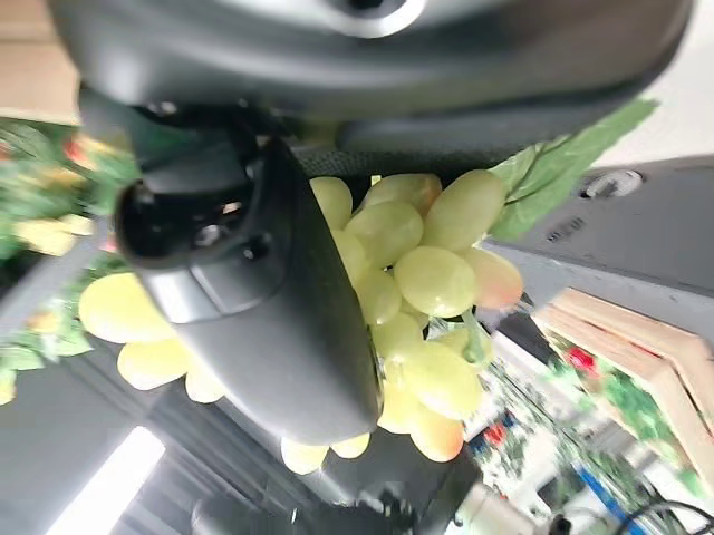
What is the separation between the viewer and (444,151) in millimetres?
79

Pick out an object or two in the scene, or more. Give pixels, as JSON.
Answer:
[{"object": "grapes", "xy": [418, 279]}]

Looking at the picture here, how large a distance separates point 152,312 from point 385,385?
69 millimetres

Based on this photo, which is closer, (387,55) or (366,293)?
(387,55)

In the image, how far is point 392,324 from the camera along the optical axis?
10.4 cm

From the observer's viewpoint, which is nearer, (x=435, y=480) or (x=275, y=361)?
(x=275, y=361)

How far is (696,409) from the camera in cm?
60.8

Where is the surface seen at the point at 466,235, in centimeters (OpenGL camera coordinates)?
(3.5, 1.3, -10.5)

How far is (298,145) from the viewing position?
6.9 cm

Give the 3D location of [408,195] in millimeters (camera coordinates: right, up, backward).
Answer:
(17, 26, -106)

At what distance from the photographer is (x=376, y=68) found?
0.151 ft

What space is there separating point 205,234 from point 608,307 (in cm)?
90.9

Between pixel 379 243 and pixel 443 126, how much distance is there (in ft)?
0.142

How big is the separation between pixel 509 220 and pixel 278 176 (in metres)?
0.121

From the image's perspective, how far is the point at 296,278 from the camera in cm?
6.2

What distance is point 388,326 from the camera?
10.3cm

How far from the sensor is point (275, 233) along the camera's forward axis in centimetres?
5.6
